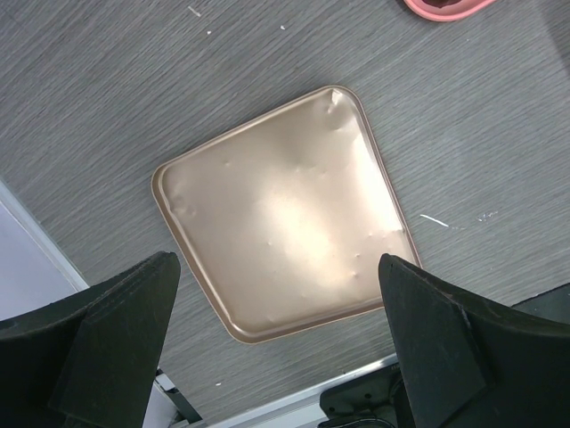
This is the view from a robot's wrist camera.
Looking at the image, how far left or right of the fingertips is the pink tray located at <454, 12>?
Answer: right by 11.4 cm
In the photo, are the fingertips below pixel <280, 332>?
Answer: no
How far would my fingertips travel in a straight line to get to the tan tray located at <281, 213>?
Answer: 14.8 cm
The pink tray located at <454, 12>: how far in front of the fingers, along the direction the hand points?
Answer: 16.2 cm
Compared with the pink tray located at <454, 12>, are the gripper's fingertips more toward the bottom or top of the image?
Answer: bottom
